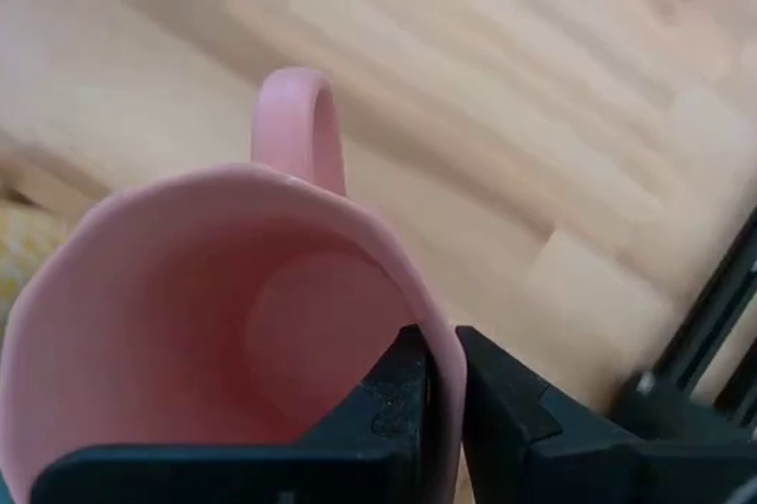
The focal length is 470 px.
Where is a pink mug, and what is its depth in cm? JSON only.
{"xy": [223, 297], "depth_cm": 13.6}
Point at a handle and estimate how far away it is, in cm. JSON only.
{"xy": [294, 122], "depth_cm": 11.0}
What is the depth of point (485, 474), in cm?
8.1
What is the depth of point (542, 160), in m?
0.326
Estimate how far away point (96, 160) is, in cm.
31.3
